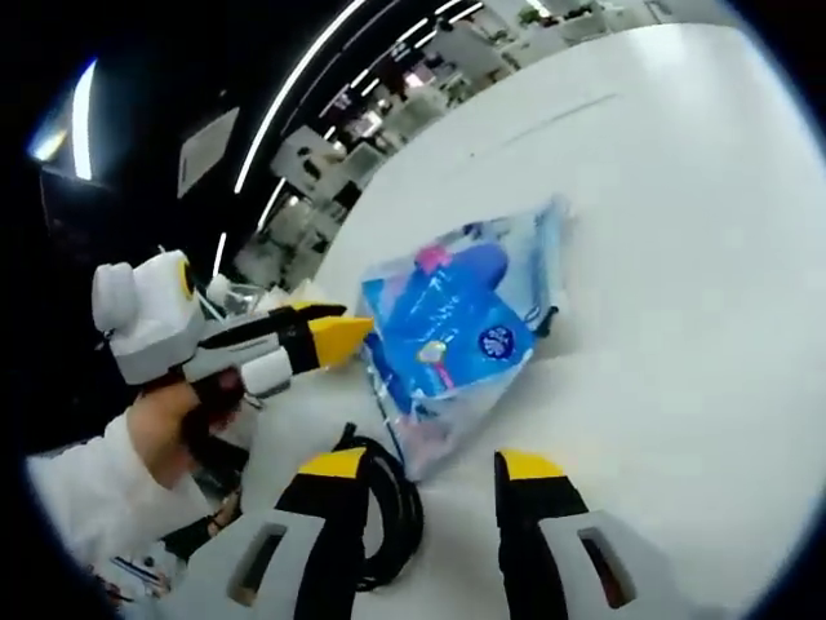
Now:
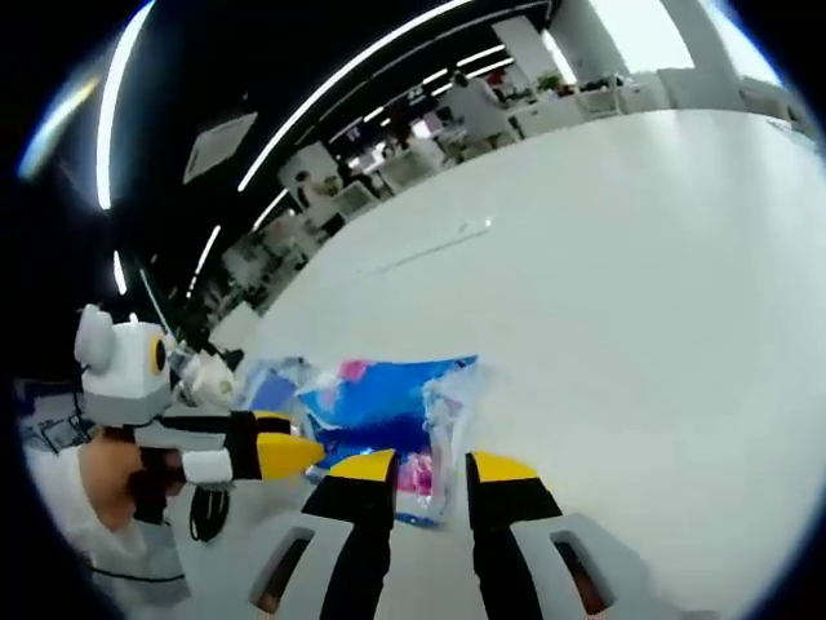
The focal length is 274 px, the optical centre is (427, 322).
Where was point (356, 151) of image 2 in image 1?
[350, 119]
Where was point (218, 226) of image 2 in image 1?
[224, 233]
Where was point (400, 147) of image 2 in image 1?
[399, 100]
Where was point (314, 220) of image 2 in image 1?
[325, 193]
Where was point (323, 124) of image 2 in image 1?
[305, 106]
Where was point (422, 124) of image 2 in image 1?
[413, 77]
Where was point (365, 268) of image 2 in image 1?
[475, 152]
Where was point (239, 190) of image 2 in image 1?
[236, 192]
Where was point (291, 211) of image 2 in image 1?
[293, 199]
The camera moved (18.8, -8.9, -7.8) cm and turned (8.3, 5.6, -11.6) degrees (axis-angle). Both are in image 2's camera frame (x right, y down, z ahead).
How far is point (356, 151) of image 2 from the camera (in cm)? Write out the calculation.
Same point in image 1: (350, 119)
Lens distortion: too large to triangulate
Estimated depth ≈ 294.4 cm
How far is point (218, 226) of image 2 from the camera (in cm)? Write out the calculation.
Same point in image 1: (224, 233)
Lens distortion: too large to triangulate
Estimated depth ≈ 384.7 cm
